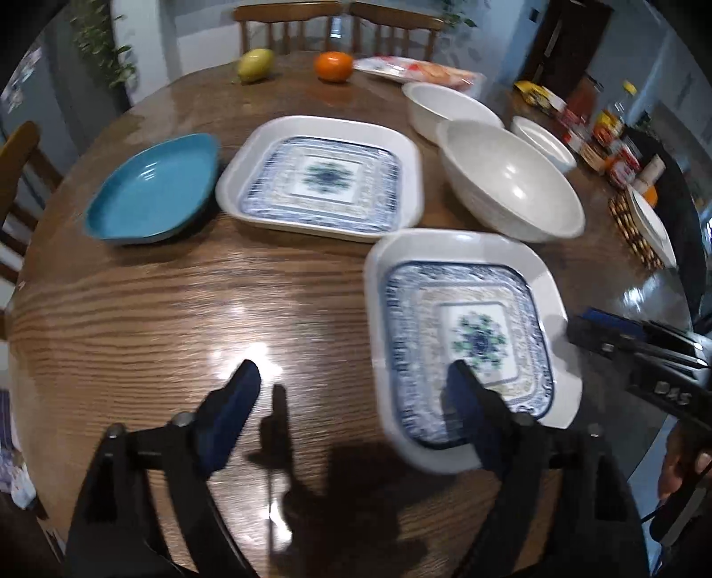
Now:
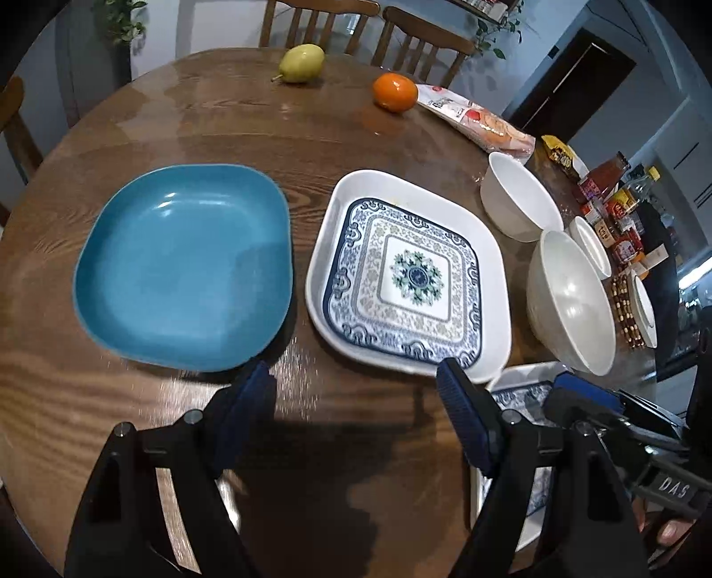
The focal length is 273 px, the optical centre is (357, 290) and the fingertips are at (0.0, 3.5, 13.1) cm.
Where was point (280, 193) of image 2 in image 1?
[217, 143]
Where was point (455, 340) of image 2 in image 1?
[360, 217]
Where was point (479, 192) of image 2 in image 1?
[408, 117]
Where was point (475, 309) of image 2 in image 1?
[391, 196]
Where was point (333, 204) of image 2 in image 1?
[253, 141]
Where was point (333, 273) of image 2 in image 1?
[250, 183]
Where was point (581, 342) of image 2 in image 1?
[534, 216]
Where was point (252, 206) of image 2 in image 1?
[201, 156]
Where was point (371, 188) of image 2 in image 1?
[289, 128]
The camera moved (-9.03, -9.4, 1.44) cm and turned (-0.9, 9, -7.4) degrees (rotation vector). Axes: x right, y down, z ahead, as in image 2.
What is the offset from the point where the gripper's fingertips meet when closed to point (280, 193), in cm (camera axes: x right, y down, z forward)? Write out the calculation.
Same point in image 1: (217, 143)
Lens distortion: too large to triangulate
Depth ≈ 15.3 cm
Right of the camera ≈ -4.6 cm
Down from the camera ≈ -5.8 cm
From the fingertips = (right, down, depth) − fingertips = (-4.6, -5.8, 15.3) − (0.0, 3.5, 13.1) = (-4.6, -9.3, 2.2) cm
If I closed now, would that point be between the fingertips? no
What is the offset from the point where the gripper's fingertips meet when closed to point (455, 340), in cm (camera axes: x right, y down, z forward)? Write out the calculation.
Same point in image 1: (360, 217)
Lens distortion: small
Without the rotation = (360, 217) rotated by (0.9, -9, 7.4) degrees = (327, 210)
Shift in y = 210 − 340 = -130 px
Pixels from centre = 210 − 290 = -80 px
Depth = (focal length × move down − pixels from centre × move ahead) / shift = (273 × (-9.4) − (-80) × 1.44) / (-130) = (-2566.2 − (-115.2)) / (-130) = -2451 / (-130) = 18.9 cm
Right of the camera ≈ 7.2 cm
Down from the camera ≈ 3.7 cm
From the fingertips = (right, down, depth) − fingertips = (7.2, 3.7, 18.9) − (0.0, 3.5, 13.1) = (7.2, 0.2, 5.8) cm
If I closed now, would that point be between the fingertips? no
